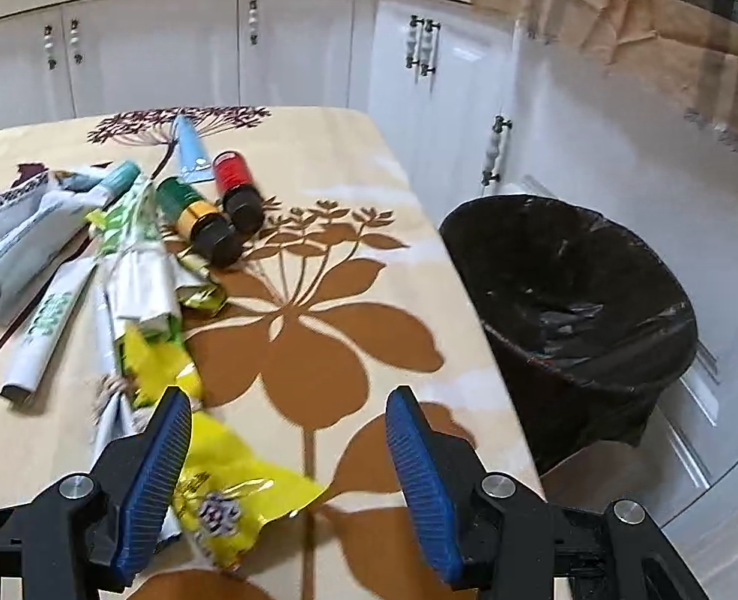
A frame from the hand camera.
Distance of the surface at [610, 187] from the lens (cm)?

50.3 centimeters.

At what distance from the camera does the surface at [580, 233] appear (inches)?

19.5 inches.

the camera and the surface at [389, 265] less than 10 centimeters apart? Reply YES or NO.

NO.

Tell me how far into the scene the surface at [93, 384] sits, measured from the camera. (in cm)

15.9 centimeters.

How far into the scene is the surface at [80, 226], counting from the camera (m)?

0.223 meters.

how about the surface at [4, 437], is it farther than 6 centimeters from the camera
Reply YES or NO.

YES.

